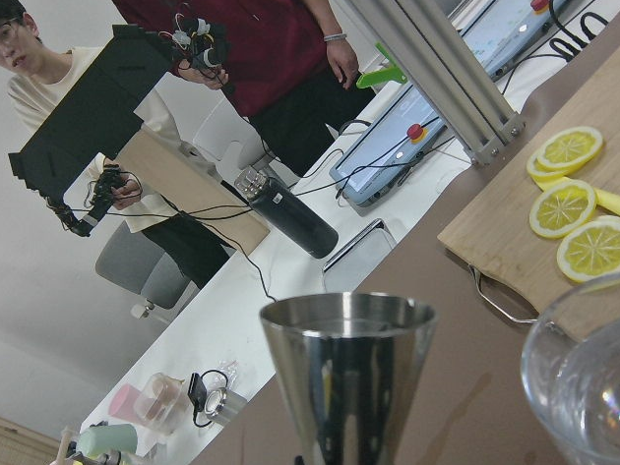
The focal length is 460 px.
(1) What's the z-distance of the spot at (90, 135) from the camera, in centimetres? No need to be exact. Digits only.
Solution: 99
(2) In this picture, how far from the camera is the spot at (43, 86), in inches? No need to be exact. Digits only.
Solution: 53
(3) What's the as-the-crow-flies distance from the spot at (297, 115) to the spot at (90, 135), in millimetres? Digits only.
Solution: 660
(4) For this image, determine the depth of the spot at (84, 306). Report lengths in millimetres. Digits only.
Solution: 2419
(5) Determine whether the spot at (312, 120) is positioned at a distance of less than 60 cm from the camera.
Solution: No.
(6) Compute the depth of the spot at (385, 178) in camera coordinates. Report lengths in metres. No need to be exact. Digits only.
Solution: 0.87
